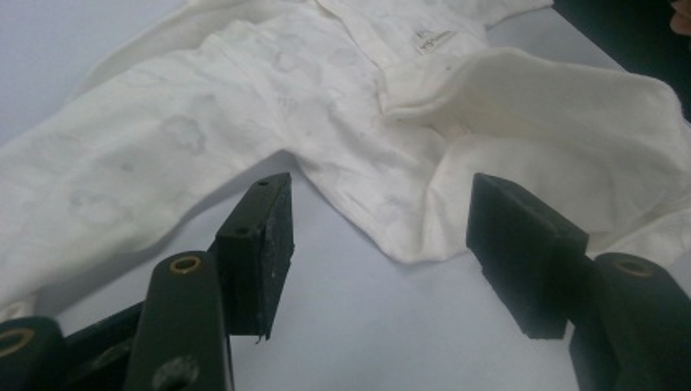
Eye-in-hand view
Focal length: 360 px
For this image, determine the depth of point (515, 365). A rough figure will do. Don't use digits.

eighteen centimetres

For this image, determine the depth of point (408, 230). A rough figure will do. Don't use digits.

nineteen centimetres

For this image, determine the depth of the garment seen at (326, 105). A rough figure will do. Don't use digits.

twenty centimetres

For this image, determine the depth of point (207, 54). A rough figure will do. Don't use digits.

nineteen centimetres

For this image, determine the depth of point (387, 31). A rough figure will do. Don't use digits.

twenty-six centimetres

